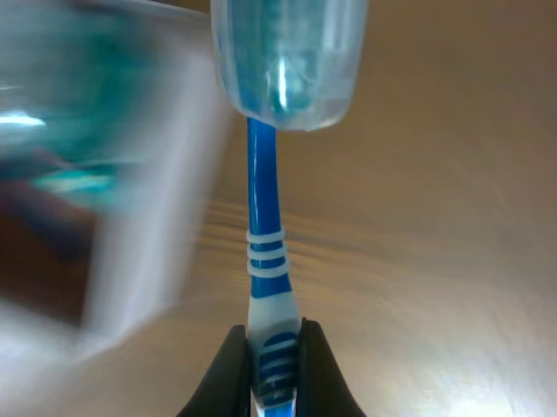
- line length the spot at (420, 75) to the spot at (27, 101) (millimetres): 298
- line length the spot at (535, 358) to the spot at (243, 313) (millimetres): 201
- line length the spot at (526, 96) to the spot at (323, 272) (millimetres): 176
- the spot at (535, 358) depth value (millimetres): 258
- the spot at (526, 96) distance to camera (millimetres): 249
